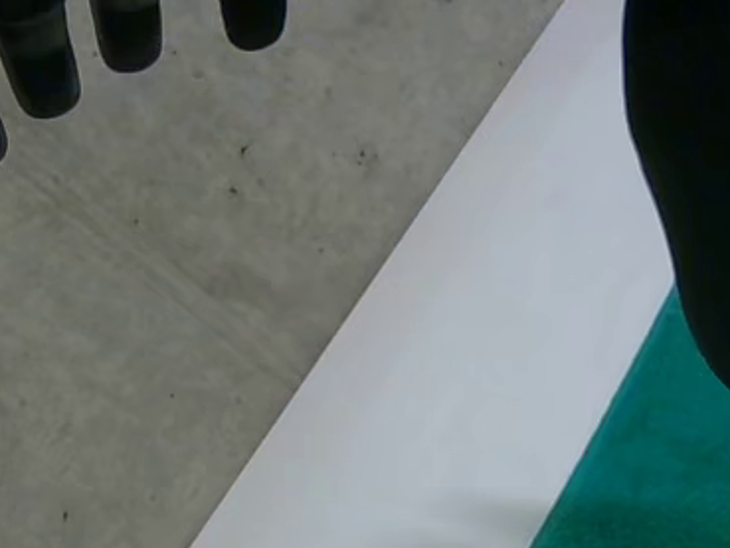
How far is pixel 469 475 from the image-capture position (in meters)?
0.356

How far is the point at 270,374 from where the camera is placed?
68.1cm

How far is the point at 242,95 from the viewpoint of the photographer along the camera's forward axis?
2.340 ft

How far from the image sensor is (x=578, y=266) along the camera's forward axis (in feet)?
1.365

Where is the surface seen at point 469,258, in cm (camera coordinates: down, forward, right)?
(-1.0, 55.4, 7.1)

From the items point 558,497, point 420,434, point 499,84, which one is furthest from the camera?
point 499,84

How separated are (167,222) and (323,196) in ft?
0.494

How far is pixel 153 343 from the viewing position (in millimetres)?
641

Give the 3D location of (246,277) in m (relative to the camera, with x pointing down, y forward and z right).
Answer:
(0.004, 0.687, -0.106)

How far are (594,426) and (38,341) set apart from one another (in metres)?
0.457

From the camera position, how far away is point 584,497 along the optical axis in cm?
27.8

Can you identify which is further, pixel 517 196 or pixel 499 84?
pixel 499 84

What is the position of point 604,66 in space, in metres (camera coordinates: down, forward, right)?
(-0.153, 0.611, 0.175)

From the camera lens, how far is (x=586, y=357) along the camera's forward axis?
1.152ft

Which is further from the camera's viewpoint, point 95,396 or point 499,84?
point 499,84

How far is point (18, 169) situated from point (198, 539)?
340 millimetres

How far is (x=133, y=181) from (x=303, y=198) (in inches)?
6.15

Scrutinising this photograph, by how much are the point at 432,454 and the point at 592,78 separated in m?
0.347

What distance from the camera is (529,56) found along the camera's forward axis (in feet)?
2.764

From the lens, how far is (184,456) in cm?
63.7

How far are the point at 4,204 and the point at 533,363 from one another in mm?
446

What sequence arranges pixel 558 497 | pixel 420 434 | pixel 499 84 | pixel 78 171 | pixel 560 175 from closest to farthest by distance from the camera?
pixel 558 497, pixel 420 434, pixel 560 175, pixel 78 171, pixel 499 84

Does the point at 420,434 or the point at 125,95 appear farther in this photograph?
the point at 125,95
